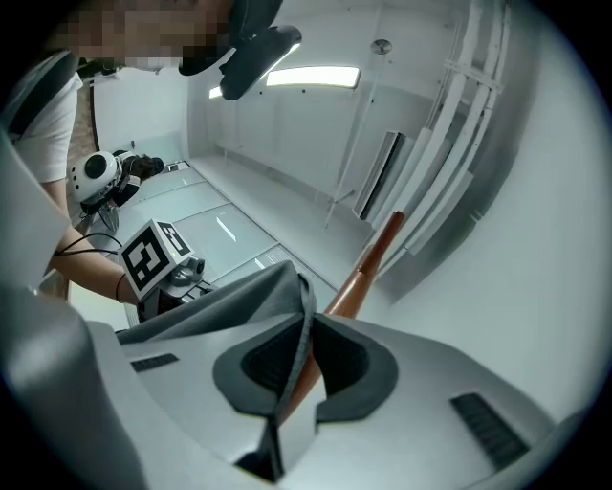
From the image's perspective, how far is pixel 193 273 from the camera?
0.544 feet

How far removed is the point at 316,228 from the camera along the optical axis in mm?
1782

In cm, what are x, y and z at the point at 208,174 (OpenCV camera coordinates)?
(-169.1, -120.4, 203.9)

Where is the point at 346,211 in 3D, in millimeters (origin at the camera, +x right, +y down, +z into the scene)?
(532, -457, 1927)

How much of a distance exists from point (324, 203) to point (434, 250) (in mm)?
1486

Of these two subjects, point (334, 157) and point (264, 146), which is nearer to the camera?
point (334, 157)

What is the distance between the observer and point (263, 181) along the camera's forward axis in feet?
7.445

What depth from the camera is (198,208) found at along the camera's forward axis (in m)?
1.464

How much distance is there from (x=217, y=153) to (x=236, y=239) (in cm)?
296.2

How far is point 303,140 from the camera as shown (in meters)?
1.731

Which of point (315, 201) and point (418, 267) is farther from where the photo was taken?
point (315, 201)

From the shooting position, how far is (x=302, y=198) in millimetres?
2158

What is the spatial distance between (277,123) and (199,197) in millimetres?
1570

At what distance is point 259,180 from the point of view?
2275mm

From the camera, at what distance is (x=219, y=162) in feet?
8.116

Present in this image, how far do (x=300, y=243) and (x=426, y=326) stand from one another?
129.7 centimetres

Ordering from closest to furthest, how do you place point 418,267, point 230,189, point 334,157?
point 418,267 < point 334,157 < point 230,189
